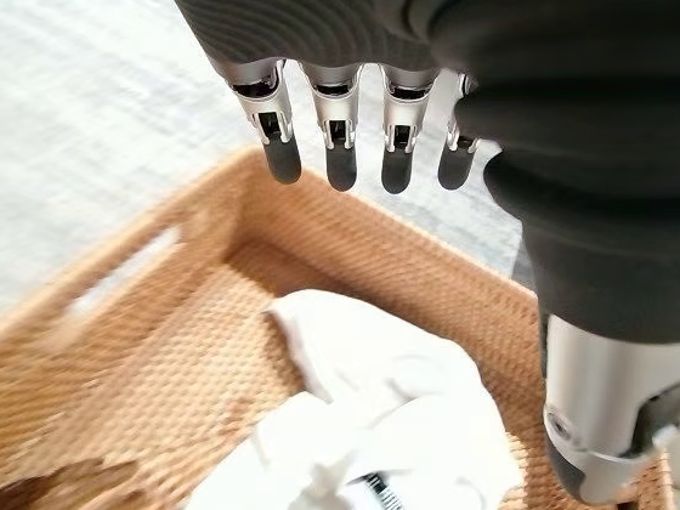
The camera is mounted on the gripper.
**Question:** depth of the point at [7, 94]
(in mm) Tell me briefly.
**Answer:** The point at [7, 94] lies at roughly 583 millimeters from the camera.

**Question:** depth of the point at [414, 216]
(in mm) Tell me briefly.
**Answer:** The point at [414, 216] lies at roughly 666 millimeters from the camera.

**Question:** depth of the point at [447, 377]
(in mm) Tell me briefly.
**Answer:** The point at [447, 377] lies at roughly 245 millimeters from the camera.

